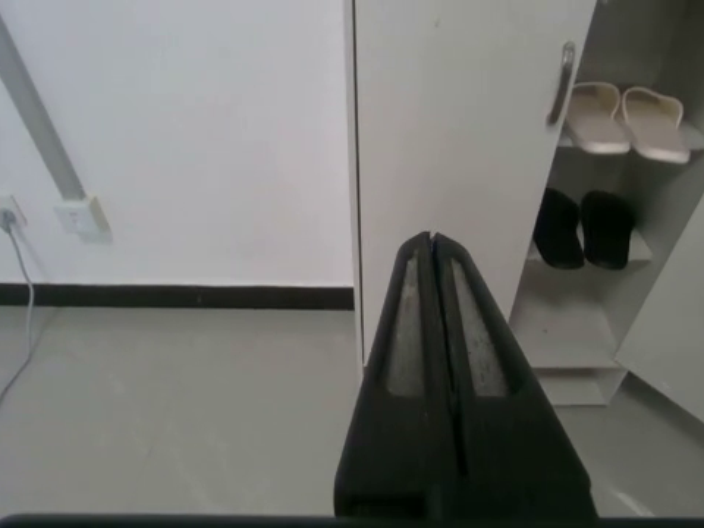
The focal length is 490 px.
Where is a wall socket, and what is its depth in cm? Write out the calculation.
Pixel: (79, 217)
Edges: (74, 201), (89, 235)
Apparent span = √((89 − 74)² + (235 − 201)²) = 37 px
Physical span ≈ 7.8 cm
Distance from the camera = focal length × physical span / apparent span = 490 × 7.8 / 37 = 103.3 cm
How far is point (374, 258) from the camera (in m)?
0.691
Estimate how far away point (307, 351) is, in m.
1.079
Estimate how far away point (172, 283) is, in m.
1.114
